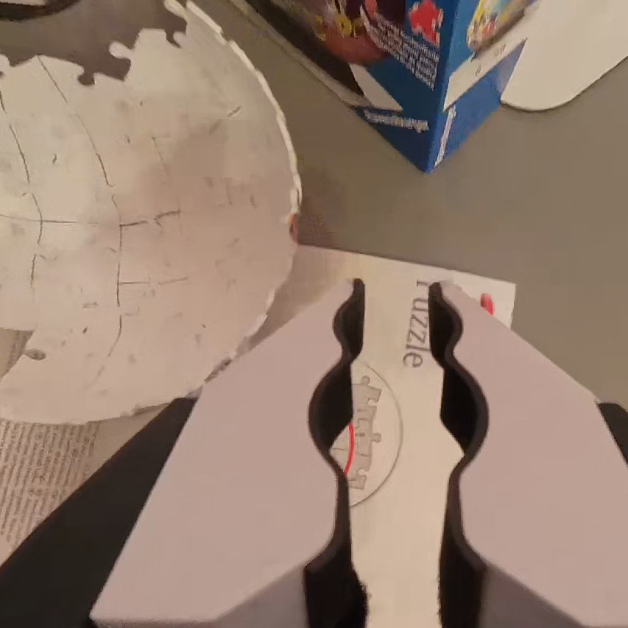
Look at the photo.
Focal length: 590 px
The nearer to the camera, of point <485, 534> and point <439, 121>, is point <485, 534>.
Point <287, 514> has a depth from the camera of 75 mm.
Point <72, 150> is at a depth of 245 mm.
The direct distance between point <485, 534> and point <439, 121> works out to 181 mm.
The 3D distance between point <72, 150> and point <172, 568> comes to 210 mm.
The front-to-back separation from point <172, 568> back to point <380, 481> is 162 mm.
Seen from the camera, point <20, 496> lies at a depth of 245 mm.
